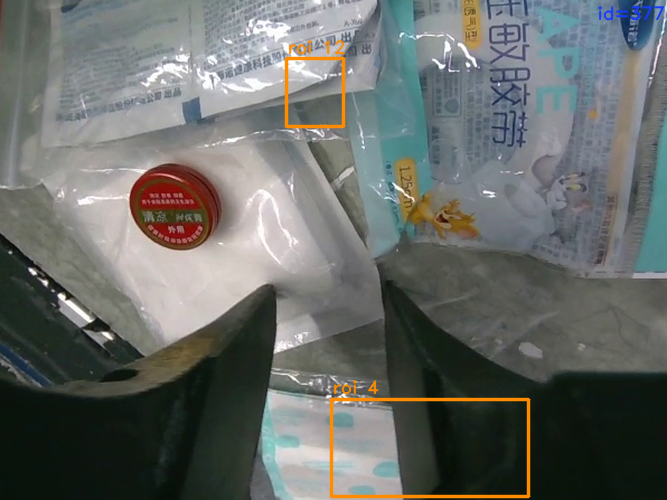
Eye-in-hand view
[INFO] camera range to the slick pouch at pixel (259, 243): 5.6 inches.
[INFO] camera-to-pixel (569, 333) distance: 5.4 inches.
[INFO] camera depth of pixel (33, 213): 7.1 inches.
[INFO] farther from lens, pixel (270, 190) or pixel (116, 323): Pixel (116, 323).
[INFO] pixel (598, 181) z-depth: 4.1 inches.
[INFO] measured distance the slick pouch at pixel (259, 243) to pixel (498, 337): 3.3 inches.
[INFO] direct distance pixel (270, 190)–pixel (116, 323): 4.4 inches.
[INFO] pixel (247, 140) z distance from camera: 4.8 inches.
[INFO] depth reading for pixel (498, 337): 5.7 inches.
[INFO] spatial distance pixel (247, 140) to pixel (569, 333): 4.5 inches.
